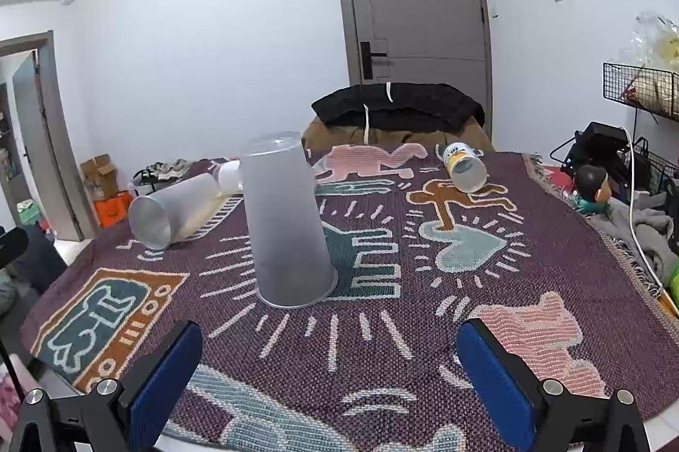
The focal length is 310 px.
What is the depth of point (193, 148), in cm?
197.7
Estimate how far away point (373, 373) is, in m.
0.208
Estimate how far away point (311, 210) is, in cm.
26.1
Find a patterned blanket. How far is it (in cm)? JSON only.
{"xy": [358, 379], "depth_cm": 20.4}
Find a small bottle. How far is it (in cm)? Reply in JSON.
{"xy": [465, 167], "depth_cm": 44.5}
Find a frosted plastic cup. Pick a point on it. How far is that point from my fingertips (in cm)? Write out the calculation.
Where the fingertips would meet: pixel (331, 318), depth ≈ 12.9 cm
Frosted plastic cup: pixel (294, 272), depth ≈ 26.9 cm
Ahead = object depth - fingertip depth = 26.9 - 12.9 = 14.0 cm
Right of the fingertips ≈ -3.1 cm
Down from the fingertips ≈ -0.2 cm
Total distance = √(ahead² + right² + down²) = √(14.0² + (-3.1)² + (-0.2)²) = 14.3 cm
